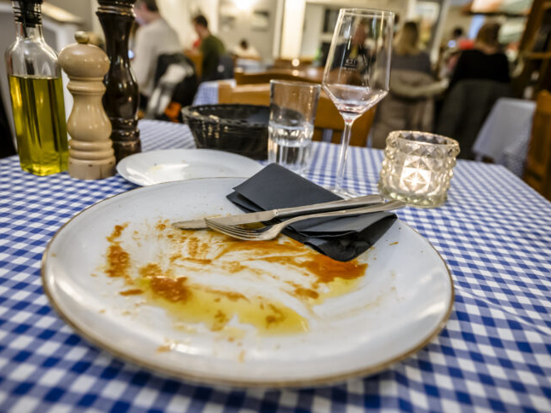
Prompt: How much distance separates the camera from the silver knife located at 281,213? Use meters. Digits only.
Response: 0.37

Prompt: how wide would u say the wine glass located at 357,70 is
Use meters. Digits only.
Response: 0.07

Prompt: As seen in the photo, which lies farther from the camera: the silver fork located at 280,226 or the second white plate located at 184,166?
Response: second white plate

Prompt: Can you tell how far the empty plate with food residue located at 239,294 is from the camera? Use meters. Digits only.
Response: 0.28

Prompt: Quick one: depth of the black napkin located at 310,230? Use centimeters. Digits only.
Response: 36

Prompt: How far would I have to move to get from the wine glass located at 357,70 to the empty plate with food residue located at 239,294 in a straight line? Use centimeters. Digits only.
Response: 28

